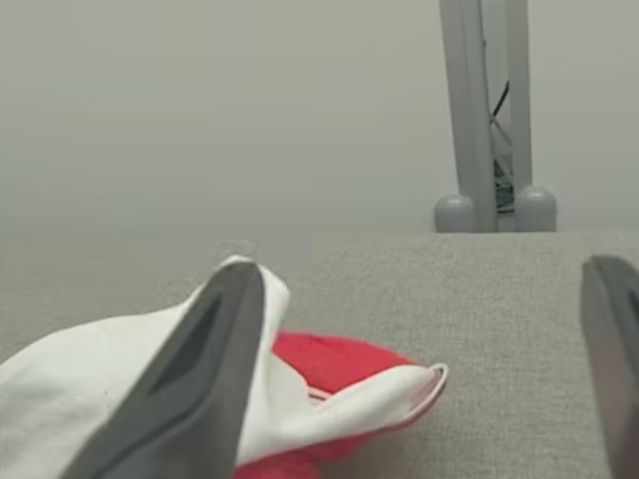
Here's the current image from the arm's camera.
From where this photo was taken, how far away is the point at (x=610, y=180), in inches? 28.0 inches
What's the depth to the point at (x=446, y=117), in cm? 71.2 centimeters
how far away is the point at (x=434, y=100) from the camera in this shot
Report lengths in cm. 70.5 centimeters
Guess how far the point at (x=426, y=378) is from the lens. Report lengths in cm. 25.3 centimeters
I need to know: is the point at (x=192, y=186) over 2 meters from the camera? nope
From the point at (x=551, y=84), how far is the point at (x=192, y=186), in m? 0.364 meters
